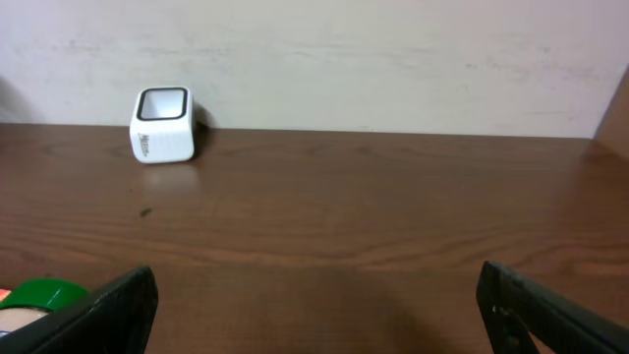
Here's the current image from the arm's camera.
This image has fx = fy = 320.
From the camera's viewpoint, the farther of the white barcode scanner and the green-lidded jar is the white barcode scanner.
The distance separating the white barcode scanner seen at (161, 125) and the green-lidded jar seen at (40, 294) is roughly 30.3 centimeters.
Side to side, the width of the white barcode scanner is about 8.9 centimeters.
